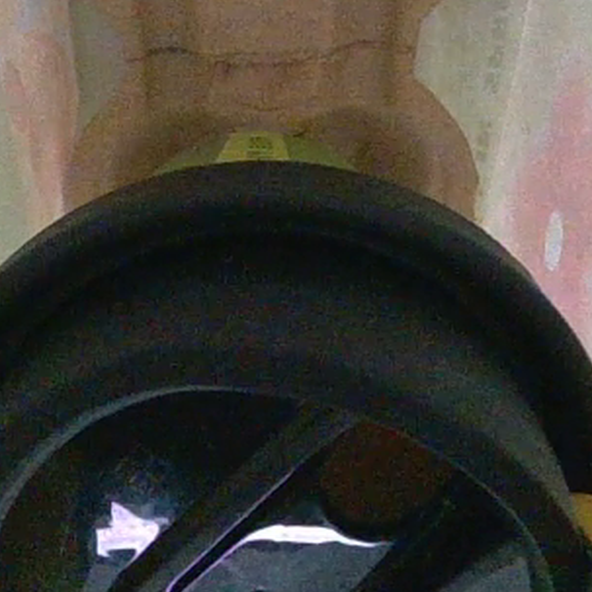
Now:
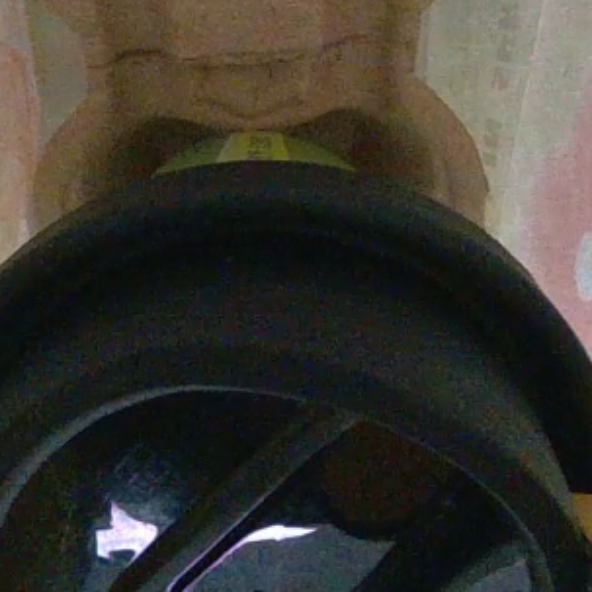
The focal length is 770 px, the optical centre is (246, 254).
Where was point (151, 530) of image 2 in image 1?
moved
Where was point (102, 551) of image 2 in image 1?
moved
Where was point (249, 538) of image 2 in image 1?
moved
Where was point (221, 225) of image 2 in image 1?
moved
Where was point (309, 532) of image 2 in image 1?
moved
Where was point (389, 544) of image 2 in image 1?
moved
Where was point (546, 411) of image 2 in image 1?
on the gripper
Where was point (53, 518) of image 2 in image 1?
on the gripper
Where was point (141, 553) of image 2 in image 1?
moved
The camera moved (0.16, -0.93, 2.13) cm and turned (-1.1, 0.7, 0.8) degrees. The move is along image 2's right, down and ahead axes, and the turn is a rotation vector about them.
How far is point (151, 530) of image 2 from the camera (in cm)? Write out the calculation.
Same point in image 1: it moved, so can't triangulate
Depth by eye: about 8.1 cm
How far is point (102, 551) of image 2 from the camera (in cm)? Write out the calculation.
Same point in image 1: it moved, so can't triangulate
Depth by eye: about 8.1 cm
